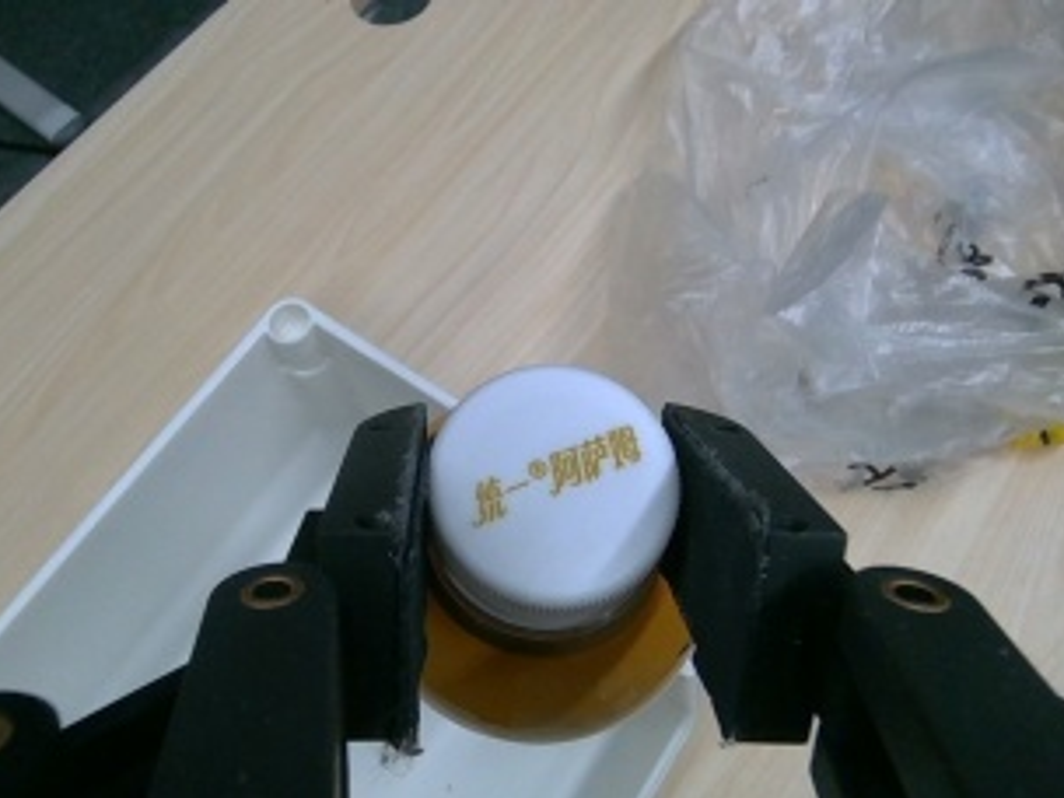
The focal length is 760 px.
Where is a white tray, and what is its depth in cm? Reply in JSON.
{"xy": [197, 516], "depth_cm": 31.0}
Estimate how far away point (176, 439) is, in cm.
27.5
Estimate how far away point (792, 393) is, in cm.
28.1
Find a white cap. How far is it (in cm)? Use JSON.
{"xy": [554, 491], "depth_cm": 8.9}
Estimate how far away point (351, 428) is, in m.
0.353
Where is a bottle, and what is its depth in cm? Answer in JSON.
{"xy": [558, 638], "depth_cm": 9.3}
